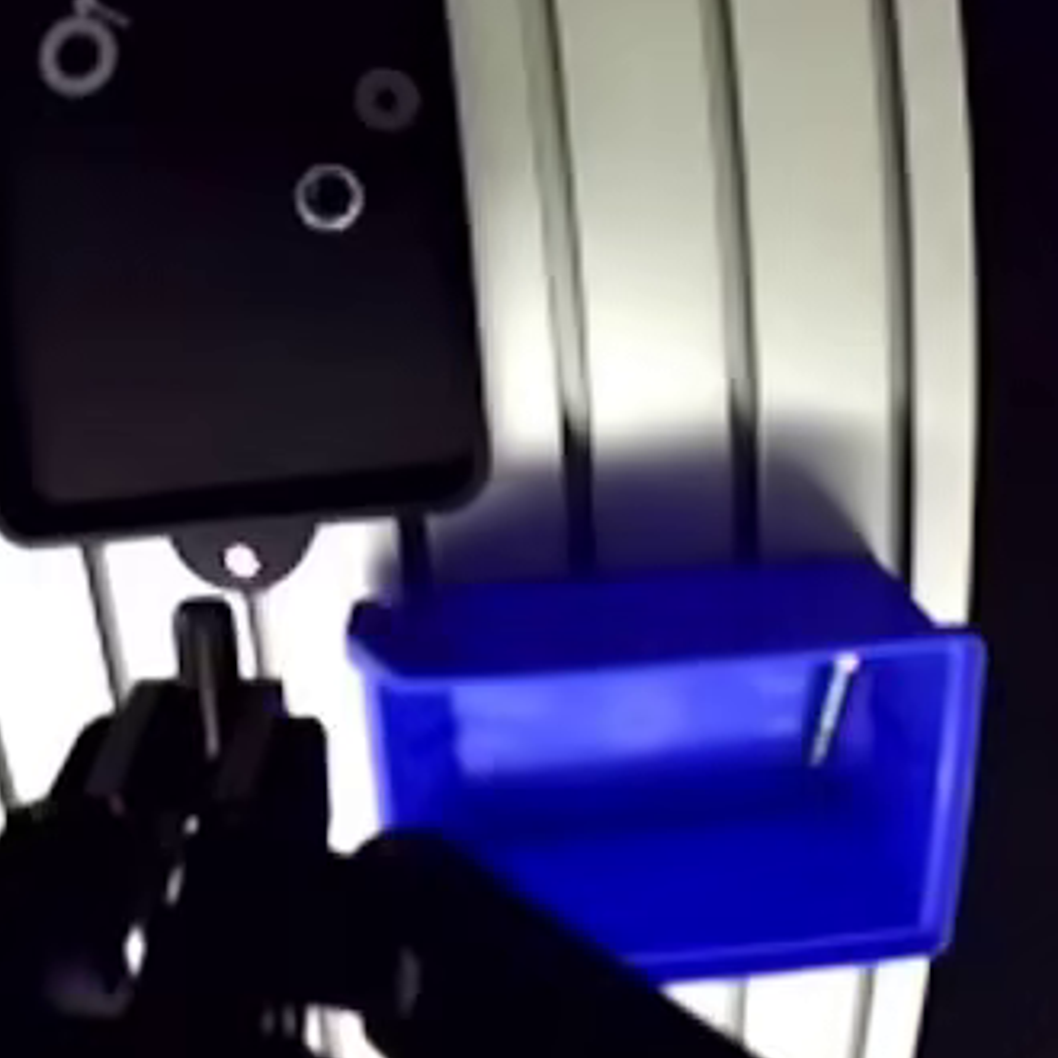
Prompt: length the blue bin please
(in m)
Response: 0.167 metres.

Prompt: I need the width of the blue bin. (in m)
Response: 0.116 metres.

